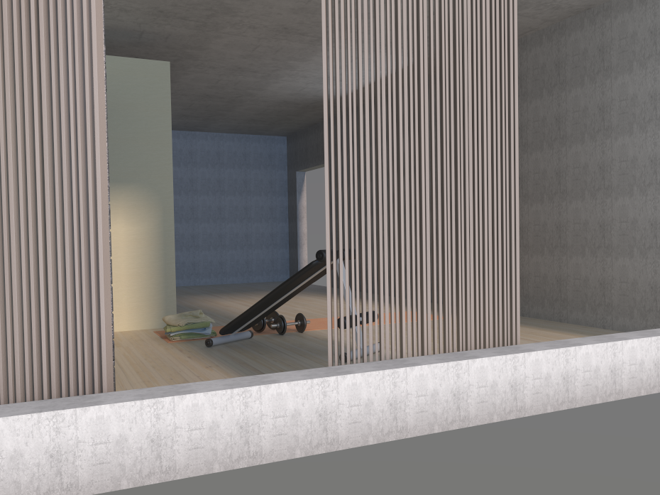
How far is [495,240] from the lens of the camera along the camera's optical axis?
3.19 m

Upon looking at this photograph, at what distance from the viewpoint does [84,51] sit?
93.4 inches

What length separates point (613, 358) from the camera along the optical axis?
3266 mm

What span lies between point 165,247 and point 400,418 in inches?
151

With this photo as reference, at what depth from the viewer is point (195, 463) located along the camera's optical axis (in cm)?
235

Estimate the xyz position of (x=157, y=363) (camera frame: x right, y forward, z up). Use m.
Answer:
(-1.16, 4.25, -0.79)

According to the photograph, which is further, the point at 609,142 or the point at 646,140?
the point at 609,142

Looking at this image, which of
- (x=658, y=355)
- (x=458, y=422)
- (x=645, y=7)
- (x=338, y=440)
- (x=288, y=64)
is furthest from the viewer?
(x=288, y=64)

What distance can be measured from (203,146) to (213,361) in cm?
773

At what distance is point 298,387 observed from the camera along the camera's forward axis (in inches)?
99.2

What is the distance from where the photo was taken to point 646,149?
498cm

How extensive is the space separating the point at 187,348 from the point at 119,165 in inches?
78.3

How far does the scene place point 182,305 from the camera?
26.1 feet

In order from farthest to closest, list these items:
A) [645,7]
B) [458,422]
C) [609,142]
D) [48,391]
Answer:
[609,142] > [645,7] > [458,422] > [48,391]

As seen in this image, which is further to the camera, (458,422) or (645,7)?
(645,7)

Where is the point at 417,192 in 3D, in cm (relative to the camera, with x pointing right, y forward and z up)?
(42, 299, 26)

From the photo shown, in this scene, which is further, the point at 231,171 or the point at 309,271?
the point at 231,171

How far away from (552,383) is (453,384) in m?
0.60

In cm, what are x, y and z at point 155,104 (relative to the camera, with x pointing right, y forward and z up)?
(-164, 593, 134)

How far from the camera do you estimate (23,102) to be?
7.56ft

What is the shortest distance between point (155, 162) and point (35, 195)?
3702 millimetres

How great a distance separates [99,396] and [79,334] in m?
0.25

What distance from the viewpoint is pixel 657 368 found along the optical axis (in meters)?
3.41
